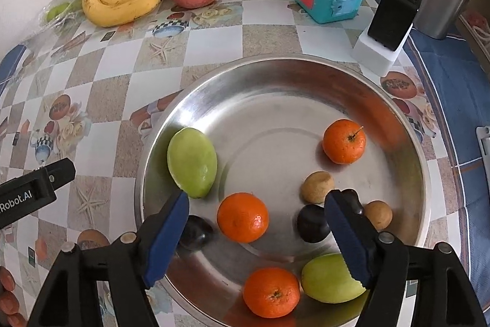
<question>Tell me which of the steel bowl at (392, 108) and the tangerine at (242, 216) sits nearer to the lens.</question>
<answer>the tangerine</answer>
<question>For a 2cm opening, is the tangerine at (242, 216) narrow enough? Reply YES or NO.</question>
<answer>NO</answer>
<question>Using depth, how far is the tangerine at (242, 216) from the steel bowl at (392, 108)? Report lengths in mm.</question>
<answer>151mm</answer>
